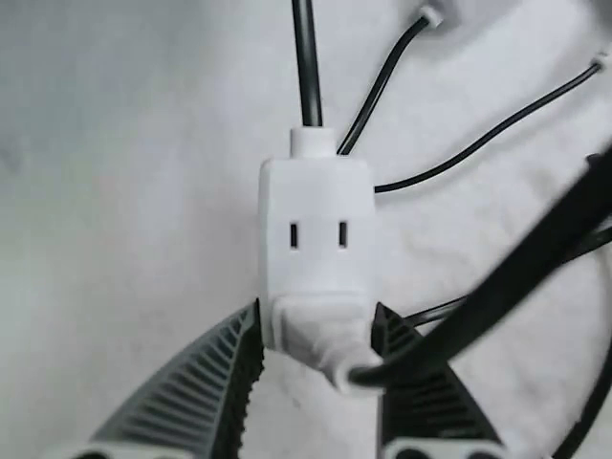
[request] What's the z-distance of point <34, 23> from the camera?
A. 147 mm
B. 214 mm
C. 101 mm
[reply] B
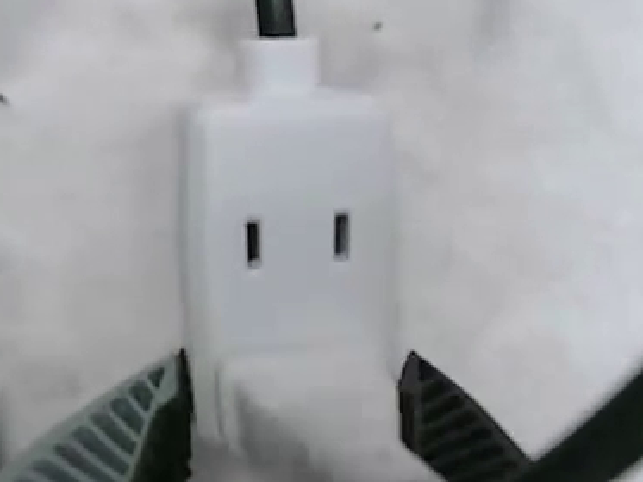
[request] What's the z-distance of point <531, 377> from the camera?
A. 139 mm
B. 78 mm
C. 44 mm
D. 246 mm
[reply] A
